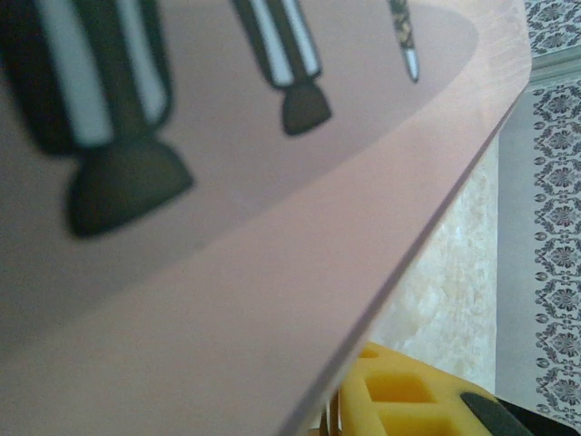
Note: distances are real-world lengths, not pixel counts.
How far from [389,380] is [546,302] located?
1.854 ft

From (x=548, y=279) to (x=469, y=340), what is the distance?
0.235 metres

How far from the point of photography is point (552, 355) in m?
0.483

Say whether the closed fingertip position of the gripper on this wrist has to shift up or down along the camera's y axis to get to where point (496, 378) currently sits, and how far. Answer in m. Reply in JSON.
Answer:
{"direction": "down", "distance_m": 0.195}

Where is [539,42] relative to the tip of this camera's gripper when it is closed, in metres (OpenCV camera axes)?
(0.384, -0.303, 0.439)

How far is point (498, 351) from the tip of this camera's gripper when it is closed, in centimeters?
55.5

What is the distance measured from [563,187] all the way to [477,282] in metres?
0.261

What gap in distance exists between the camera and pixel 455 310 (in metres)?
0.334

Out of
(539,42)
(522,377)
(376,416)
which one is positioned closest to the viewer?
(376,416)

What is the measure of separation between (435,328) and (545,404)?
0.332 m

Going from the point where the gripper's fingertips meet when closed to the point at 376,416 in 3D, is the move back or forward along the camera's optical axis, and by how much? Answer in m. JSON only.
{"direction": "back", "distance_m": 0.037}

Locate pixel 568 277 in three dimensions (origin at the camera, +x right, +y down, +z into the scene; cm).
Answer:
(39.7, 7.9, 49.3)

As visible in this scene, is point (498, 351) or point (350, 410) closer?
point (350, 410)

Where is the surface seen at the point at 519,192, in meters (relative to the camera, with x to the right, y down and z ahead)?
(0.371, -0.045, 0.557)

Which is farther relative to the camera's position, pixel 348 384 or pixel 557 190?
pixel 557 190

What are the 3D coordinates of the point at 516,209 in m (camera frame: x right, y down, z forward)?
(0.364, -0.018, 0.554)

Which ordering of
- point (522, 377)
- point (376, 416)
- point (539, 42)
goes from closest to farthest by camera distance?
point (376, 416) < point (522, 377) < point (539, 42)

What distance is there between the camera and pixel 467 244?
0.375 meters

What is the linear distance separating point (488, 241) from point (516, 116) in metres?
0.273

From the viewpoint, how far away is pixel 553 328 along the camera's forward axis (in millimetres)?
489

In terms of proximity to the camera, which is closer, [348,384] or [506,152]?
[348,384]

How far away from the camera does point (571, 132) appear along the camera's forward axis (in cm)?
53.4

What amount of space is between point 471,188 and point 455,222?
0.076 metres

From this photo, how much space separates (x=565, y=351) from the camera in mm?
475

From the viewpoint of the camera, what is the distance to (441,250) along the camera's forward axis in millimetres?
309

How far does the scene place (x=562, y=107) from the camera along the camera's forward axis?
1.805ft

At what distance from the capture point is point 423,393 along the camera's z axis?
62 mm
